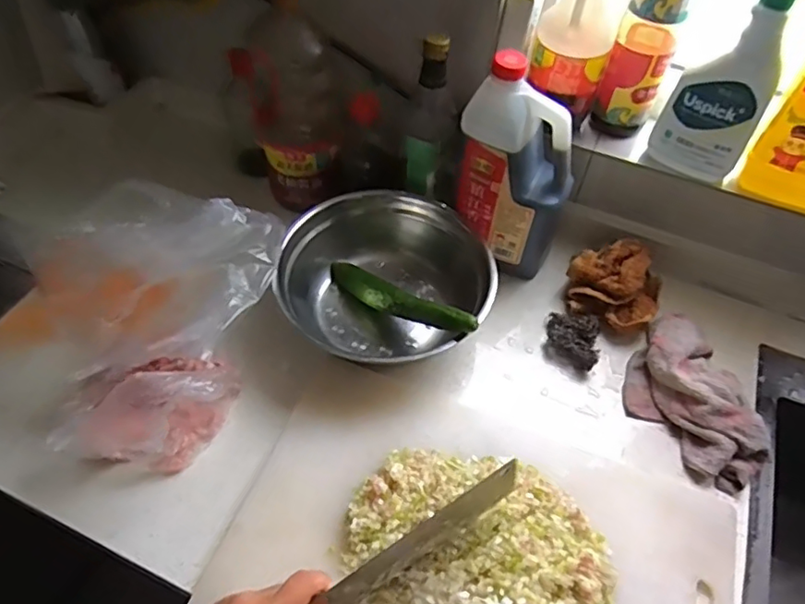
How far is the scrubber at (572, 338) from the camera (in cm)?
72.5
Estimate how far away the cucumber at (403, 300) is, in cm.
70.1
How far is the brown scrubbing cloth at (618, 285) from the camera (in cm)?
75.3
